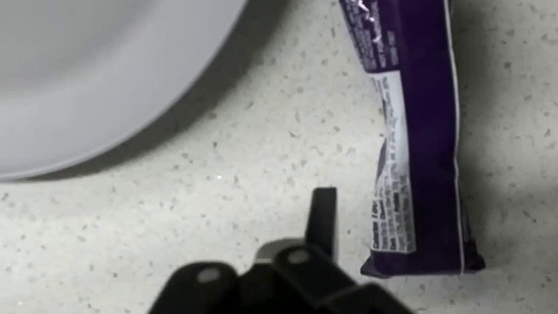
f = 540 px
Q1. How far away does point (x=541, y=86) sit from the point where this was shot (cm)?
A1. 19.3 centimeters

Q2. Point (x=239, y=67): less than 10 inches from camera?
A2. yes

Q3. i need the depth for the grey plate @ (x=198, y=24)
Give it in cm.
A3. 20.0 centimeters

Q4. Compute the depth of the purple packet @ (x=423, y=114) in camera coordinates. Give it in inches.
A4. 6.9 inches

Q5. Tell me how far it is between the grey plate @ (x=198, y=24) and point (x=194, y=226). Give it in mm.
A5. 87 millimeters

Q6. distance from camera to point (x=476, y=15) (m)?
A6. 0.190 meters

